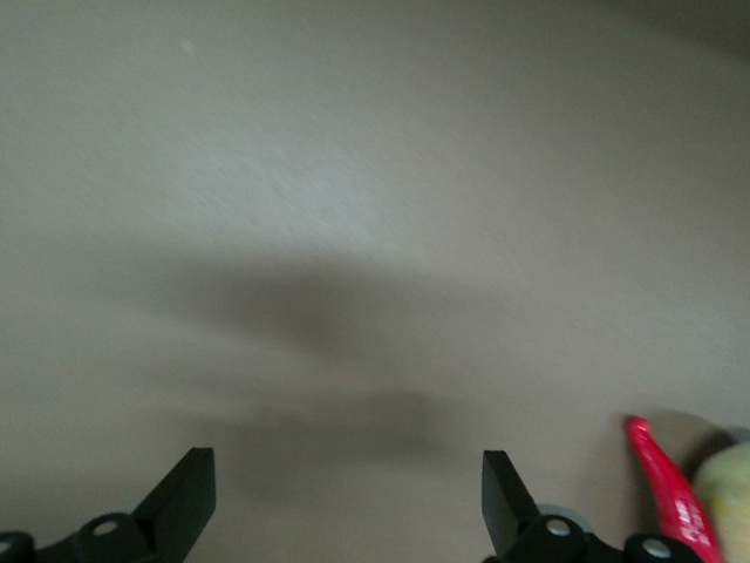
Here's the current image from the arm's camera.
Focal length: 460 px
Input: Give the straight-line distance between the peach seen at x=727, y=492 and the tool tip. Roughly is fine. Don't use digits.
Output: seven inches
Input: how far is the hand from the chili seen at x=668, y=481 at the finger tips
Roughly is fine. Don't use digits.
Output: six inches
